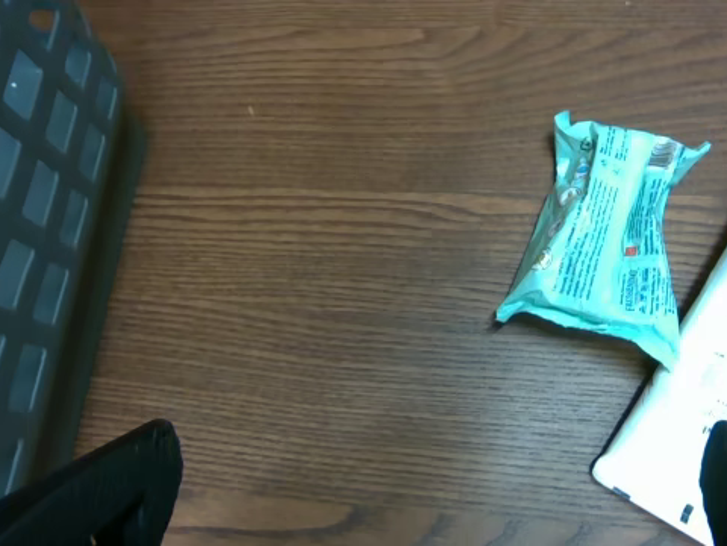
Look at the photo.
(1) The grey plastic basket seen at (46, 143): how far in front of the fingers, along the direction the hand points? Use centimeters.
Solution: ~13.6cm
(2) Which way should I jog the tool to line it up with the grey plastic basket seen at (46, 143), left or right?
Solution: left
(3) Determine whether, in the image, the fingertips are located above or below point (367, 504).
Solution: above
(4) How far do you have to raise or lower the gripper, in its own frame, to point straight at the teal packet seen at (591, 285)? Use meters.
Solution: down 0.028m
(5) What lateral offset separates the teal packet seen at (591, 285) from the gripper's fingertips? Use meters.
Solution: right 0.070m
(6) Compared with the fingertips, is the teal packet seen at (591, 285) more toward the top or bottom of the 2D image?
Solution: top
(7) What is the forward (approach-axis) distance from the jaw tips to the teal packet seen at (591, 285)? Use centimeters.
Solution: ~12.4cm
